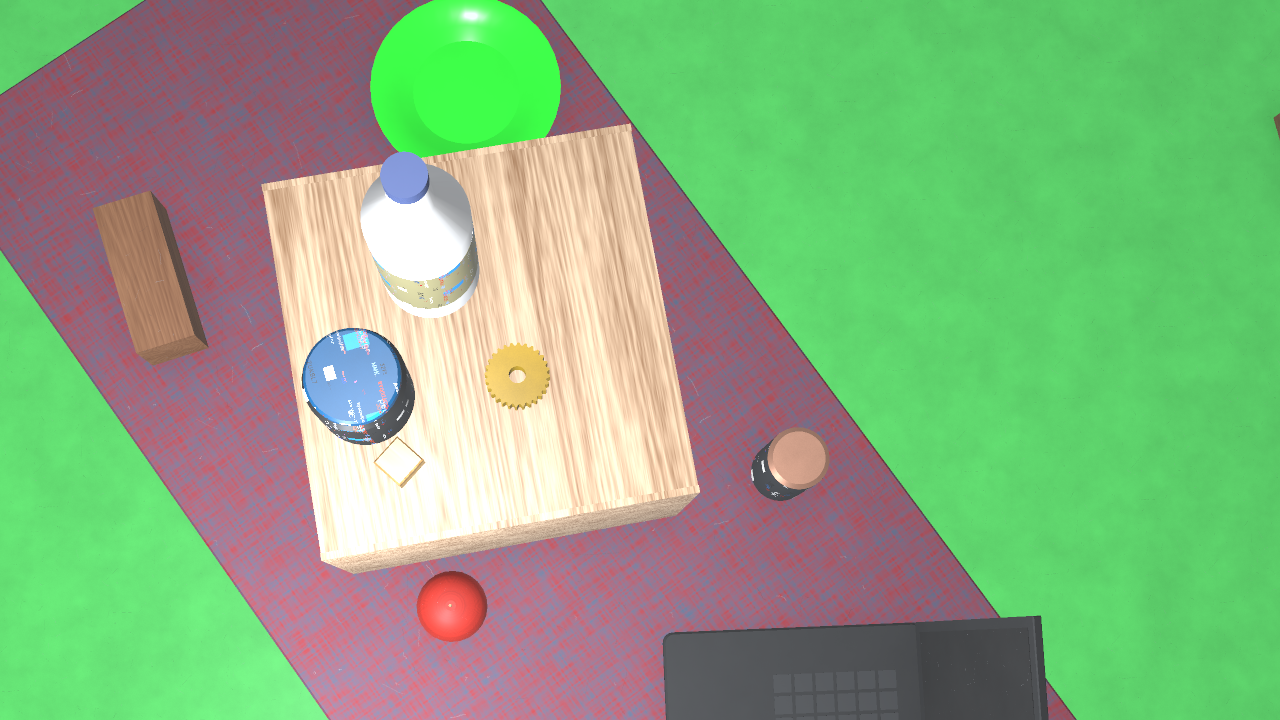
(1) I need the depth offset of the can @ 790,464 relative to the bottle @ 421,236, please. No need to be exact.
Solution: Around 34 cm.
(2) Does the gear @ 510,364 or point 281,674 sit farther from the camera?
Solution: Point 281,674.
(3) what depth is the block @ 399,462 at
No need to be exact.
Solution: Around 143 cm.
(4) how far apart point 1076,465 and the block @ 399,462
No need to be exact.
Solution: Around 129 cm.
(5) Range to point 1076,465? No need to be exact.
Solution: Around 247 cm.
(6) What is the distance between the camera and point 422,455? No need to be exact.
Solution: Around 145 cm.
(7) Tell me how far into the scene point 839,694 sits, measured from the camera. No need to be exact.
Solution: Around 169 cm.
